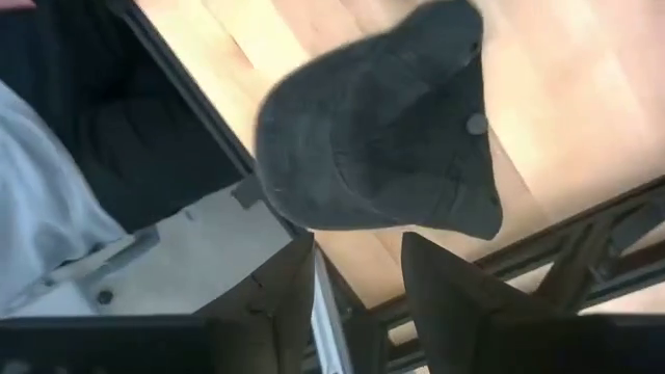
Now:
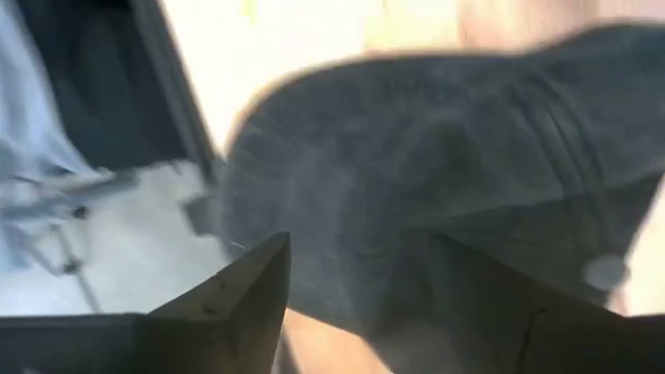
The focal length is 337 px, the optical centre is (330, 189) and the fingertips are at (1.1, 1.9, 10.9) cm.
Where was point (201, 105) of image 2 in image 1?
[230, 125]
